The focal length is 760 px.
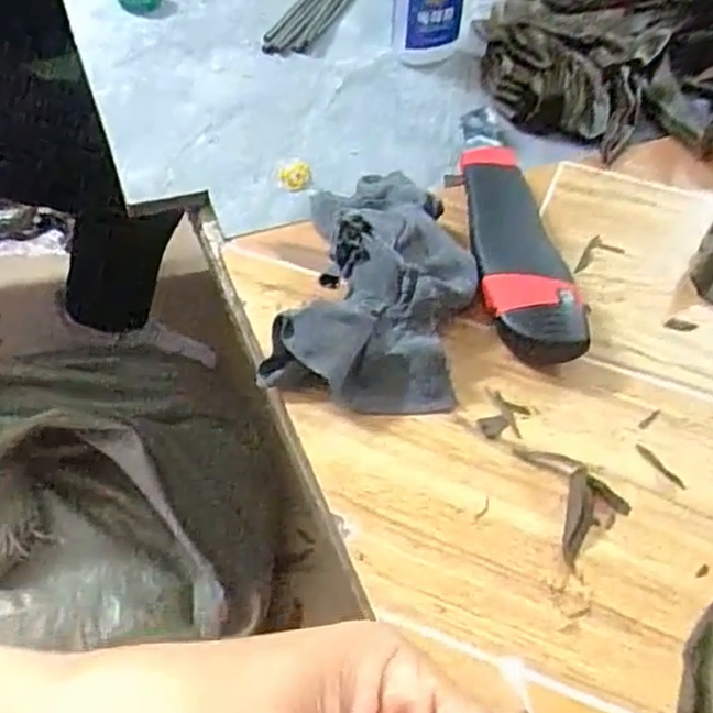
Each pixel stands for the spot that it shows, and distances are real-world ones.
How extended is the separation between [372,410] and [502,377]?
0.059m

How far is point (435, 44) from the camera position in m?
0.483

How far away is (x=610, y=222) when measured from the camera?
15.23 inches

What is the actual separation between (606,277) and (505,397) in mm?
91

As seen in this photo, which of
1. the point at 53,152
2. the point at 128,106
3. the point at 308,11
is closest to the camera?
the point at 128,106

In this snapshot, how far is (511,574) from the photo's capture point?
26.6 cm

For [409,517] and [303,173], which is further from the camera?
[303,173]

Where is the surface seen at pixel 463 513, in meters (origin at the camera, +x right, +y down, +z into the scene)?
(0.040, 0.058, 0.281)

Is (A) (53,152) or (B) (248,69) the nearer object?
(B) (248,69)

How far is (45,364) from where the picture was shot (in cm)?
95.0

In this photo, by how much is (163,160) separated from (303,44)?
5.74 inches

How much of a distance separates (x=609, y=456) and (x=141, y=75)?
360 mm

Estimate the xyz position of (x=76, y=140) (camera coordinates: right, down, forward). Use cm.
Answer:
(-32.1, -24.8, 87.0)

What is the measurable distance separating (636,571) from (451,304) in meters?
0.129

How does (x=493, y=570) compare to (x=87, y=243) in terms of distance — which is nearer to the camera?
(x=493, y=570)

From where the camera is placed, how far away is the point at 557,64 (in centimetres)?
43.8

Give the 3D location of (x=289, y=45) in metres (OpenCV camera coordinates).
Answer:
(-0.044, -0.205, 0.500)

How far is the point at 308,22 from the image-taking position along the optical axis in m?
0.510

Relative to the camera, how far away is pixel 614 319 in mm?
345

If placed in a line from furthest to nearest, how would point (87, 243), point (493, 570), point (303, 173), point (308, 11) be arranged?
point (87, 243), point (308, 11), point (303, 173), point (493, 570)

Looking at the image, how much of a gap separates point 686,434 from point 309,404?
0.153m

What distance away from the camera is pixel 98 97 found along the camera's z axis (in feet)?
1.527

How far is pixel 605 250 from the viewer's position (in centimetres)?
37.2
